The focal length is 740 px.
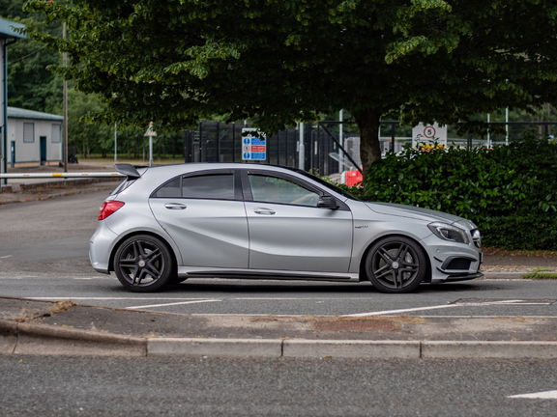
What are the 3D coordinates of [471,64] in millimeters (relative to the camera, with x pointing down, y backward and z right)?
(-2404, -12325, 3208)

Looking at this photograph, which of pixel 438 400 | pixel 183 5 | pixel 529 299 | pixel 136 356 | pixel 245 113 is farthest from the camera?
pixel 245 113

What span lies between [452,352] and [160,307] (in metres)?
3.23

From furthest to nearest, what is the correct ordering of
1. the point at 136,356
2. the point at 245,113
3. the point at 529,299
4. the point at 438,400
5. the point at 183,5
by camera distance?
the point at 245,113, the point at 183,5, the point at 529,299, the point at 136,356, the point at 438,400

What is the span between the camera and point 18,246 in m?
14.5

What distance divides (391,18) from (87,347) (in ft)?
24.8

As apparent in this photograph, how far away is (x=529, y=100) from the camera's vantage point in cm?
1356

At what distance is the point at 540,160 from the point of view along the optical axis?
12525 mm

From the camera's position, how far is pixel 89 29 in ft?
43.0

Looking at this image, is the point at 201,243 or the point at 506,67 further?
the point at 506,67

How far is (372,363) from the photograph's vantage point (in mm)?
5655

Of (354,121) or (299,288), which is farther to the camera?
(354,121)

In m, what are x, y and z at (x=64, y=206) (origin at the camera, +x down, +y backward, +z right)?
(-0.08, -24.41, -7.07)

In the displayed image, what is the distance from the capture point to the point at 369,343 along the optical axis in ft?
19.1

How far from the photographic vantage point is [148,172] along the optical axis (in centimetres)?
923

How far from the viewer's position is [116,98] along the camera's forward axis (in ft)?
44.8

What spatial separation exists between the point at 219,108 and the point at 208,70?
171 centimetres

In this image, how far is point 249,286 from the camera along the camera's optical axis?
9.98 meters

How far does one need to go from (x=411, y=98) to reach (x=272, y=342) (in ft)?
24.7

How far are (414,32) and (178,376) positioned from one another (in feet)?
27.4

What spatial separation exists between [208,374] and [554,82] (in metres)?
10.5

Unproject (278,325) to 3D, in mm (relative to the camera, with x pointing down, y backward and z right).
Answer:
(1016, -6402, 4)

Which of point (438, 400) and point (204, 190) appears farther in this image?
point (204, 190)
